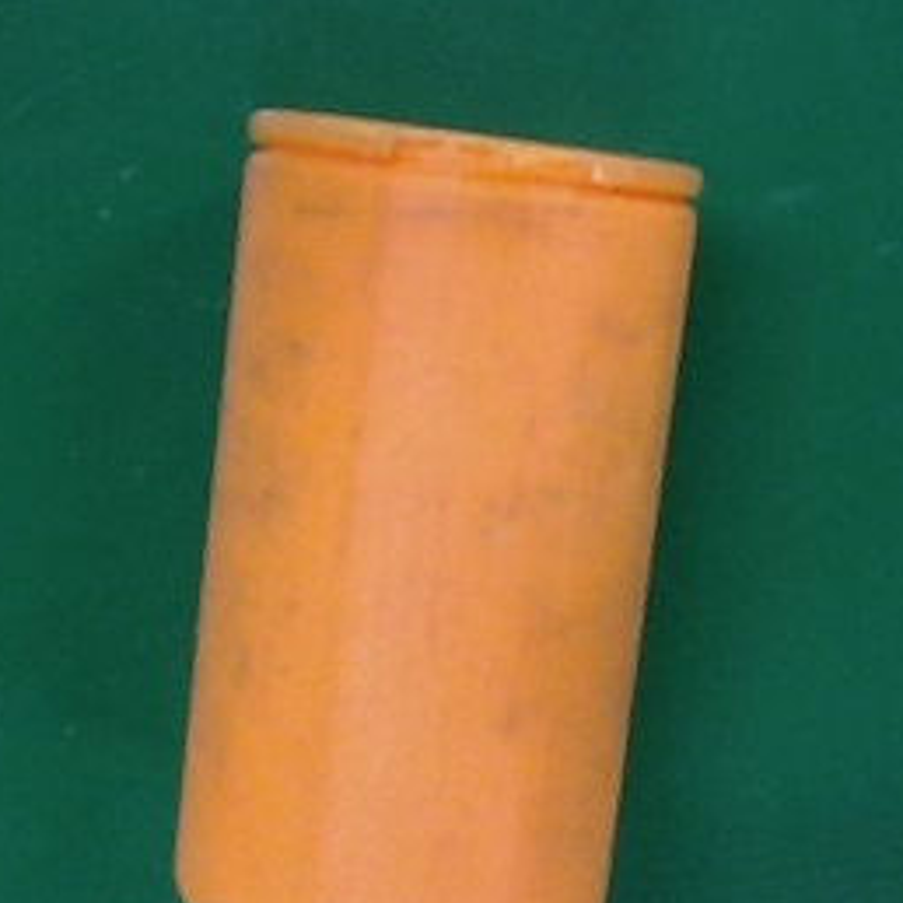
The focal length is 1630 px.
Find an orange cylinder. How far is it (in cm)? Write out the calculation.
Location: (460, 302)
Endpoints: (213, 534), (647, 591)
Apparent span = sqrt((647 - 213)^2 + (591 - 534)^2) = 438 px
Physical span ≈ 4.3 cm
Distance = focal length * physical span / apparent span = 1630 * 4.3 / 438 = 16.0 cm
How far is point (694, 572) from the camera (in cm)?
18.7
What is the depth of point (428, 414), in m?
0.147
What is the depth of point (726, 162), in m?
0.180
